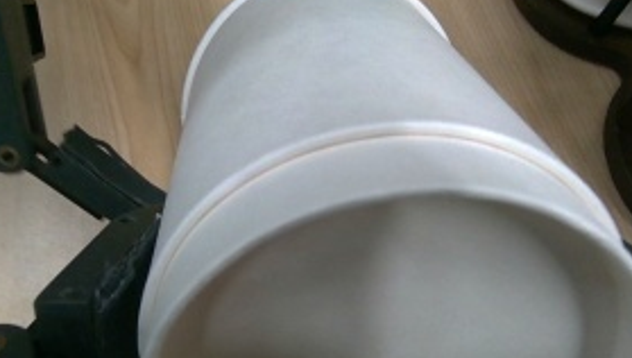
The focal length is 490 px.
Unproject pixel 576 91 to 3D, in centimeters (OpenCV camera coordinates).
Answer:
(11.4, -3.8, 22.0)

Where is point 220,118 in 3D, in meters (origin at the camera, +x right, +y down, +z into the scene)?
(-0.014, -0.009, 0.071)

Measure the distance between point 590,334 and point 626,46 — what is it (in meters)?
0.192

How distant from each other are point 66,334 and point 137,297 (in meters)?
0.012

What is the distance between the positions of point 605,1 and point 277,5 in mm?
172

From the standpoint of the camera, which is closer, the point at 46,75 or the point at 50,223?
the point at 50,223

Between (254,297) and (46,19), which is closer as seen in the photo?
(254,297)

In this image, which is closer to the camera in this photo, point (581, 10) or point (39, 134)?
point (39, 134)

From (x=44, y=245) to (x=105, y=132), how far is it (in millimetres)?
56

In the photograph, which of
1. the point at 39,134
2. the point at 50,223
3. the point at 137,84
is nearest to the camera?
the point at 39,134

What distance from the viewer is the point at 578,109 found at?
21.6cm

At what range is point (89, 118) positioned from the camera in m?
0.226

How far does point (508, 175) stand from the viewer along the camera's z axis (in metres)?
0.053

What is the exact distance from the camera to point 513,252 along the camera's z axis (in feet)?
0.206

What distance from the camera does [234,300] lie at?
64 mm

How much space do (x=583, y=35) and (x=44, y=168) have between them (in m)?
0.217

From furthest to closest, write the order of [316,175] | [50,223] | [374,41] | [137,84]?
1. [137,84]
2. [50,223]
3. [374,41]
4. [316,175]

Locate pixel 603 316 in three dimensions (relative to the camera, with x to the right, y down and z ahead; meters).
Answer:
(0.038, 0.018, 0.064)

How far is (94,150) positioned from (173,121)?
0.088 meters

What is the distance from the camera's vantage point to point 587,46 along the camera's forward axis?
0.220 metres

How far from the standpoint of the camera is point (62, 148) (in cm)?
13.0

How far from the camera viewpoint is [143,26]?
0.809 feet

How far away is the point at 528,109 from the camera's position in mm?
217
